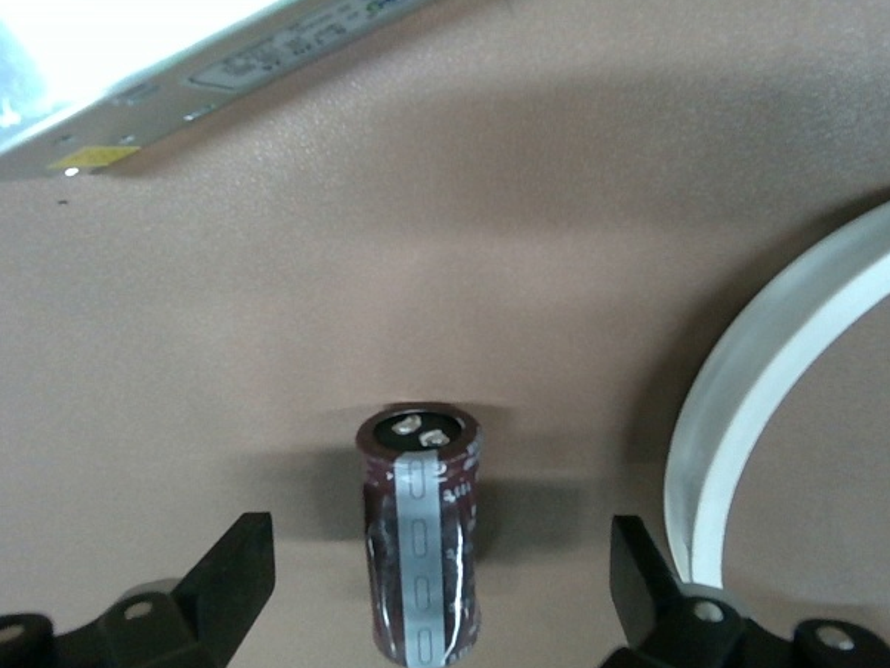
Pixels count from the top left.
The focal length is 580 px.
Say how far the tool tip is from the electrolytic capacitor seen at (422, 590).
Roughly 2.9 cm.

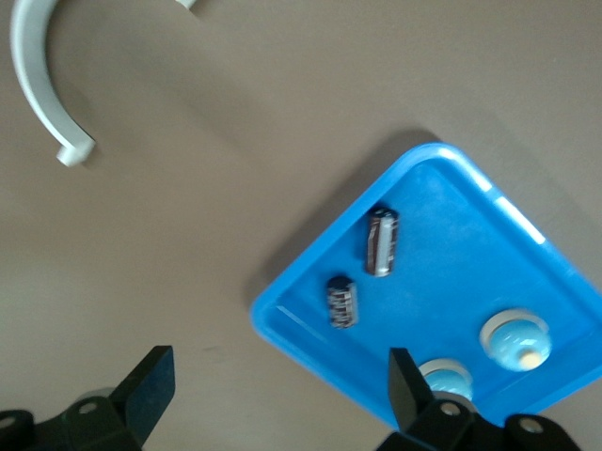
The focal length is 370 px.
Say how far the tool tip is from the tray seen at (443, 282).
Roughly 26.7 cm.

